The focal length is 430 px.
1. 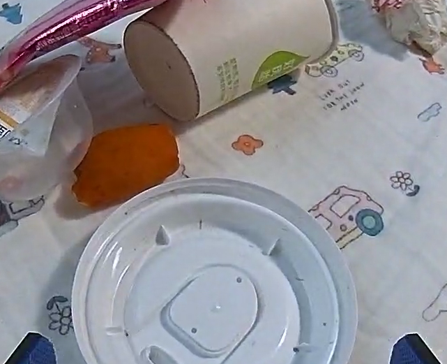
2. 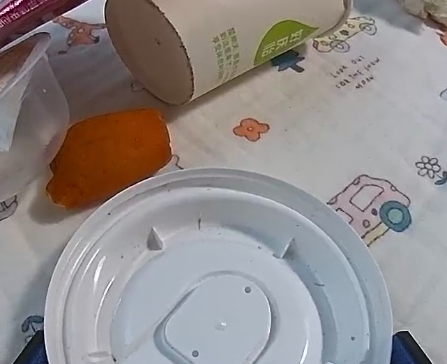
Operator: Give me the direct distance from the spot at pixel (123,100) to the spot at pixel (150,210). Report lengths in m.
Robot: 0.072 m
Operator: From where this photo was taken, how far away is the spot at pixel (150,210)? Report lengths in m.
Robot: 0.124 m
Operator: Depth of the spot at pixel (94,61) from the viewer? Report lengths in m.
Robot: 0.191 m
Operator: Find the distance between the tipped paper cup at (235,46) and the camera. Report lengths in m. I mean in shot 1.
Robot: 0.175 m
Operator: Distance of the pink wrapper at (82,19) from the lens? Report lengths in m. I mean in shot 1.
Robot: 0.145 m
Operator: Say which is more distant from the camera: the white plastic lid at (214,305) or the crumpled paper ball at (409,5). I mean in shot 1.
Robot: The crumpled paper ball
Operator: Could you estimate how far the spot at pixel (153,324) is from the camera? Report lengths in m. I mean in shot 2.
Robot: 0.111 m
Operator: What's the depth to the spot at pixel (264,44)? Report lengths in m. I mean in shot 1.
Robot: 0.182 m
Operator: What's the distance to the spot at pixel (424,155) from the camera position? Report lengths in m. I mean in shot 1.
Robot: 0.206 m
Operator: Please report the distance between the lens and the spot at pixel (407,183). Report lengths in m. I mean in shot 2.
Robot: 0.162 m
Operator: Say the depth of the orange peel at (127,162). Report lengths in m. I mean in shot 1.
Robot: 0.167 m
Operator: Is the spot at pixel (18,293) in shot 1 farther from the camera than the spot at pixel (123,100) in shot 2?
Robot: No
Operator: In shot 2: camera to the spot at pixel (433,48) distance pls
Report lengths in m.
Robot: 0.216 m
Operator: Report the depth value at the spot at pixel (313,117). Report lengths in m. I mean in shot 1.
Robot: 0.215 m
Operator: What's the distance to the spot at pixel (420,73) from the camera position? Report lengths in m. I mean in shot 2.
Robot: 0.202 m
